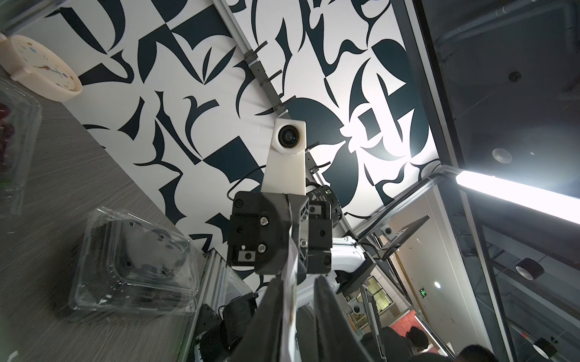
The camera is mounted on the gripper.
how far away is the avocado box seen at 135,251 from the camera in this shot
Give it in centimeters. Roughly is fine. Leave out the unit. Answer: 33
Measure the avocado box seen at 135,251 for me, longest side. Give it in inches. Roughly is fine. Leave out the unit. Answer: 8
